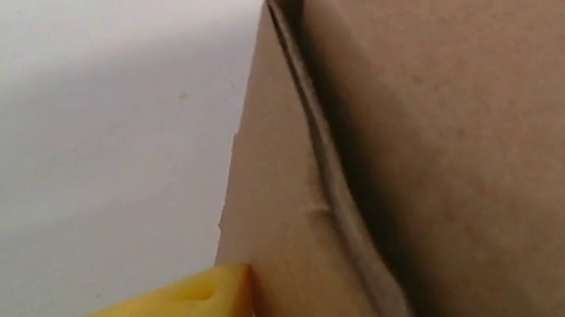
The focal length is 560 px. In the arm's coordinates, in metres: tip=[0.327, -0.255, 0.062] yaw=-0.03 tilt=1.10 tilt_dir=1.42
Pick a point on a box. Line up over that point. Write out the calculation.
Box: at (531, 141)
Where the gripper would land: (310, 290)
Error right in the picture ≈ 0.012 m
Error up in the picture ≈ 0.002 m
Picture right, in the arm's axes = (cos(yaw), sin(yaw)) = (cos(-0.03), sin(-0.03)) = (1.000, -0.030)
Picture up, in the arm's axes = (-sin(yaw), cos(yaw)) = (0.030, 1.000)
Move = error right * picture right + error up * picture up = 0.012 * (1.000, -0.030) + 0.002 * (0.030, 1.000) = (0.012, 0.002) m
Goal = tip + move = (0.327, -0.255) + (0.012, 0.002) = (0.339, -0.253) m
Length of the move = sqrt(0.012^2 + 0.002^2) = 0.012 m
Lined up before moving (within 0.02 m)? 0.012 < 0.02, so yes
